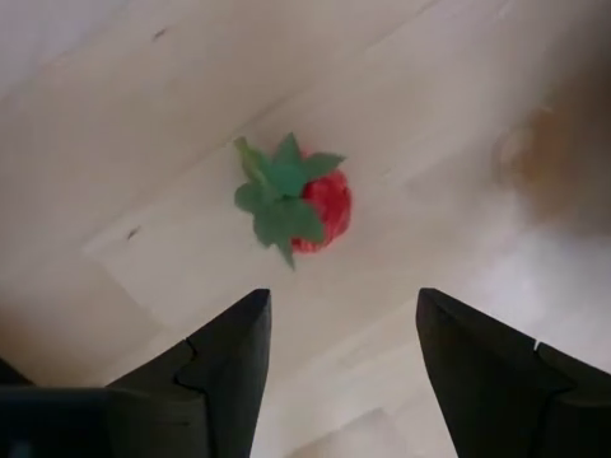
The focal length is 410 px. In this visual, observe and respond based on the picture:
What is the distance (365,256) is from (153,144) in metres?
0.087

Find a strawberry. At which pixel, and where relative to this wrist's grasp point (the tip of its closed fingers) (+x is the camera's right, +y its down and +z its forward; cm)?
[306,209], offset (-0.8, -2.6, 0.3)

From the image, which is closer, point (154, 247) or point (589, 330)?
point (154, 247)

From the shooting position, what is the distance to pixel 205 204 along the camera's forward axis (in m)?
0.143

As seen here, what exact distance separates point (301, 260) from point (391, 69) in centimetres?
7.4

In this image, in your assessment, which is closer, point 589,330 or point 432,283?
point 432,283

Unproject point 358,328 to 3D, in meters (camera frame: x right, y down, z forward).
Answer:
(0.023, 0.043, 0.177)

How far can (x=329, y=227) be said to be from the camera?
0.392 ft

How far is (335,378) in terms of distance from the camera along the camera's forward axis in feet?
0.617

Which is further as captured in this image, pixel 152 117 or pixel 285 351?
pixel 285 351

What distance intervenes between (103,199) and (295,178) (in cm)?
6.9

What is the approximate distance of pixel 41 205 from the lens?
13.4 cm

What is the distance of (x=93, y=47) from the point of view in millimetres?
117

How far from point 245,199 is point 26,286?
3.57 inches

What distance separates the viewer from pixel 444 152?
14.8 centimetres

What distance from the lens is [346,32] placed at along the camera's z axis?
0.413 ft

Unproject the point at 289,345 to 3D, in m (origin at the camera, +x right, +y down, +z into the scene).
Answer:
(-0.007, 0.050, 0.175)

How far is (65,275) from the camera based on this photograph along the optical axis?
14.6cm
